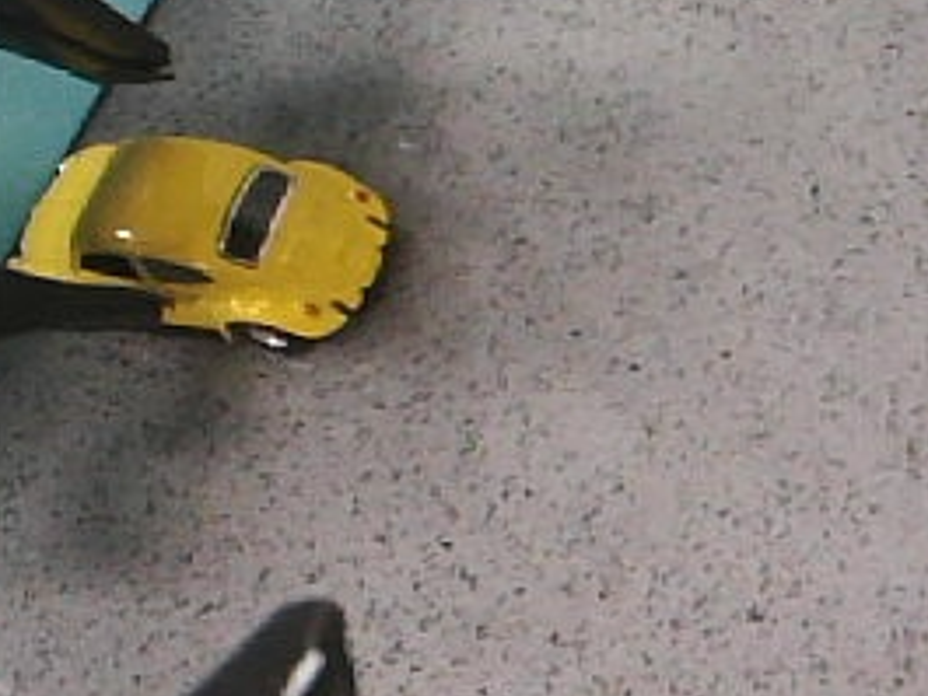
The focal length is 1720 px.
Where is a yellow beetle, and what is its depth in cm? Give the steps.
Location: (257, 246)
Opposite edges: (182, 328), (223, 144)
Size in pixels = √((223 - 182)² + (328 - 144)²) = 189 px
Physical size ≈ 4.6 cm
Distance = focal length × physical size / size in pixels = 1720 × 4.6 / 189 = 41.9 cm
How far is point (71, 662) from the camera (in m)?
0.41
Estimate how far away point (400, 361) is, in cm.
42.1
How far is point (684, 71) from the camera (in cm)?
43.9
